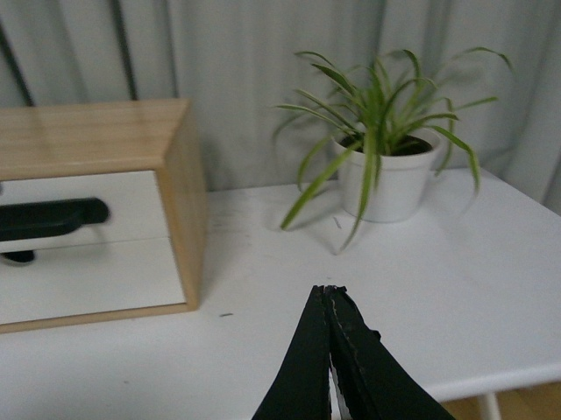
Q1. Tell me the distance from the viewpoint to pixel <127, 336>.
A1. 41.9 cm.

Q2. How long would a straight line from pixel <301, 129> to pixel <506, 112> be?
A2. 42.3 cm.

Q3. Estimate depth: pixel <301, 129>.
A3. 68.8 cm.

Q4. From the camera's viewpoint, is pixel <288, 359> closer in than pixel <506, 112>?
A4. Yes.

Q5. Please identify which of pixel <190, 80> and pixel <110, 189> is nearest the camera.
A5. Pixel <110, 189>.

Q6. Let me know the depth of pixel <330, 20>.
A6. 59.1 cm.

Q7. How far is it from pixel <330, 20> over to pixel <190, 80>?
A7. 26.1 cm.

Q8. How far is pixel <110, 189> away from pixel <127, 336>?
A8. 18.9 cm.

